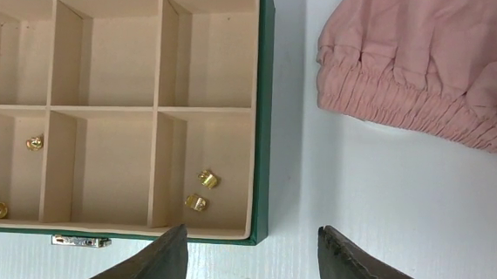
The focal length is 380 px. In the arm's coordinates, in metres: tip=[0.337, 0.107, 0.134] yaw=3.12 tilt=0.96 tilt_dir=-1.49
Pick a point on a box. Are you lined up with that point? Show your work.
Box: pixel (114, 67)
Going straight down, the gripper lands at: (277, 225)
Gap right in the picture: about -0.126 m
Gap up in the picture: about 0.121 m
Picture right, in the arm's axes = (cos(yaw), sin(yaw)) = (cos(3.12), sin(3.12)) = (-1.000, 0.022)
Picture up, in the arm's axes = (-sin(yaw), cos(yaw)) = (-0.022, -1.000)
Move = gap right * picture right + gap up * picture up = -0.126 * (-1.000, 0.022) + 0.121 * (-0.022, -1.000) = (0.123, -0.124) m
Goal = tip + move = (0.337, 0.107) + (0.123, -0.124) = (0.460, -0.017) m
Length of the move = sqrt(0.123^2 + (-0.124)^2) = 0.175 m
Lined up (within 0.02 m)? 0.175 >= 0.02, so no
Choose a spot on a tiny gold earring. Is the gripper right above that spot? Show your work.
Tiny gold earring: pixel (196, 202)
Going straight down, the gripper lands at: (277, 225)
Gap right in the picture: about -0.058 m
Gap up in the picture: about 0.017 m
Picture right, in the arm's axes = (cos(yaw), sin(yaw)) = (cos(3.12), sin(3.12)) = (-1.000, 0.022)
Picture up, in the arm's axes = (-sin(yaw), cos(yaw)) = (-0.022, -1.000)
Move = gap right * picture right + gap up * picture up = -0.058 * (-1.000, 0.022) + 0.017 * (-0.022, -1.000) = (0.058, -0.018) m
Goal = tip + move = (0.337, 0.107) + (0.058, -0.018) = (0.395, 0.089) m
Length of the move = sqrt(0.058^2 + (-0.018)^2) = 0.061 m
Lined up (within 0.02 m)? 0.061 >= 0.02, so no
